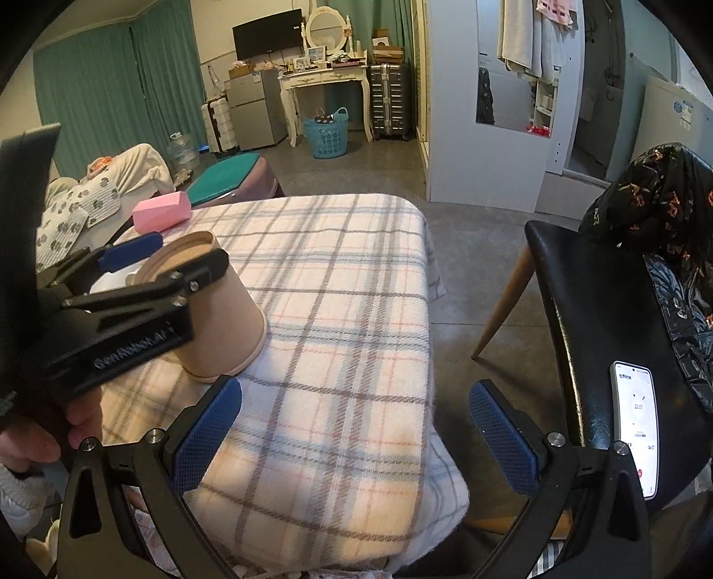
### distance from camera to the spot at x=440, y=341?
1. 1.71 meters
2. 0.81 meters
2

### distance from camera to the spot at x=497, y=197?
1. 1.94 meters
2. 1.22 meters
2

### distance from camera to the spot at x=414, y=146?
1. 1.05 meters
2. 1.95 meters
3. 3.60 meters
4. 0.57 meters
2

